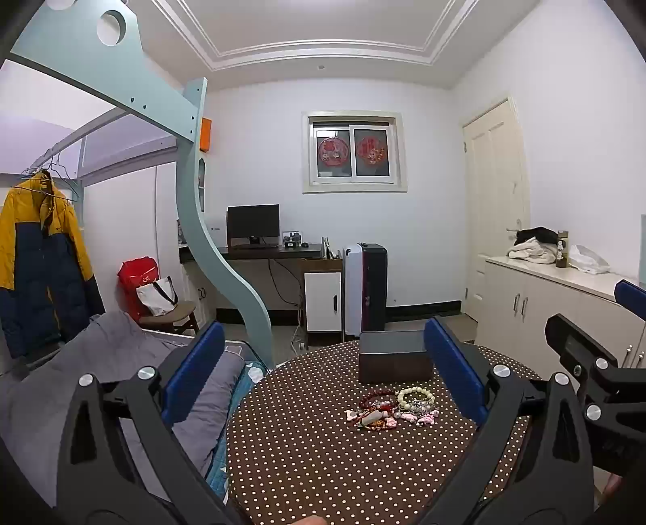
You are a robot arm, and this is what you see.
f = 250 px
Seen from the camera, point (370, 97) lies at a depth of 7.4 feet.
Looking through the camera, point (144, 141) is about 2.6 feet away.
Point (361, 206) has a depth from the camera of 7.7 feet.
Along the camera's viewing axis, point (321, 100) is 7.4 feet out.
